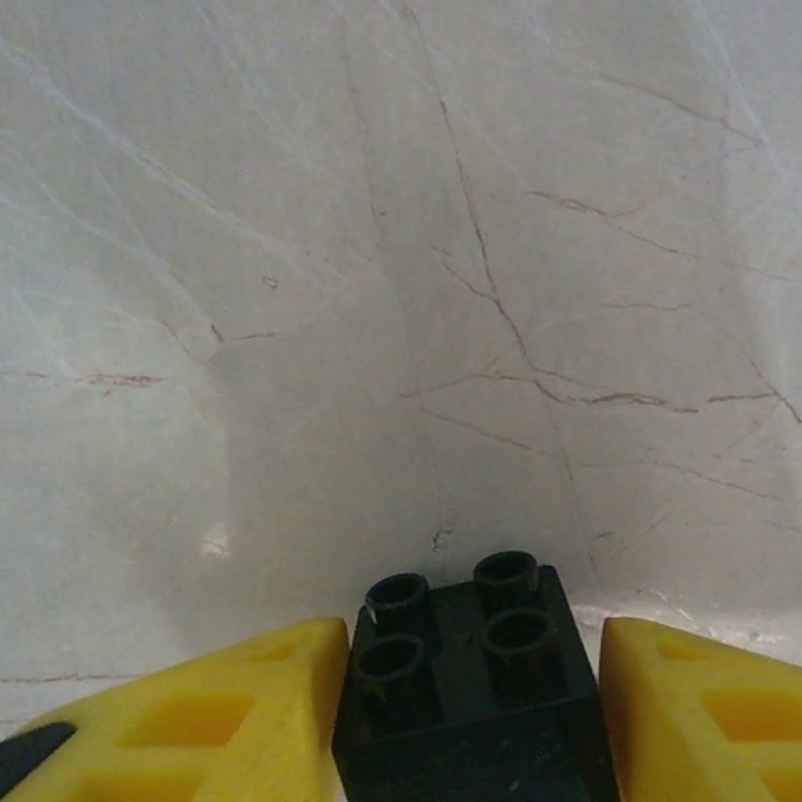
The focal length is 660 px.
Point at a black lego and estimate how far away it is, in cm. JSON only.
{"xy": [468, 680], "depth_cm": 8.1}
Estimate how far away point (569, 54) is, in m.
0.087
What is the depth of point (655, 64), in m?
0.087
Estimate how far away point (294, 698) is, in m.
0.068
